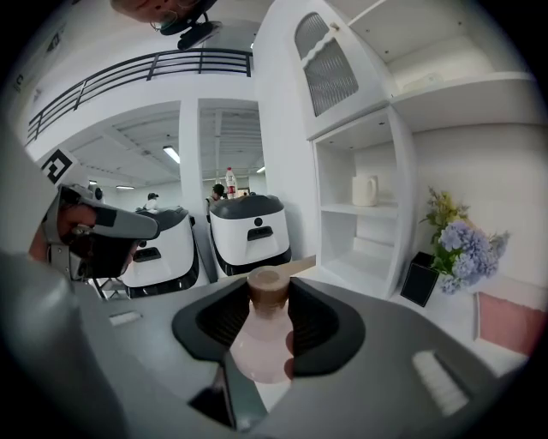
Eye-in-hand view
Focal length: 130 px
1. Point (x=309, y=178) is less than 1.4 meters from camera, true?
Yes
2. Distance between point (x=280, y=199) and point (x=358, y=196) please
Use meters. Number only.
0.97
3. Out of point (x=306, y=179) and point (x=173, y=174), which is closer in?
point (x=306, y=179)
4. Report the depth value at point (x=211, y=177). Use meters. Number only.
4.77
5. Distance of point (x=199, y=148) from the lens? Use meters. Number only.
1.29
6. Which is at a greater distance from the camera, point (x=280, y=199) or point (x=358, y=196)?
point (x=280, y=199)
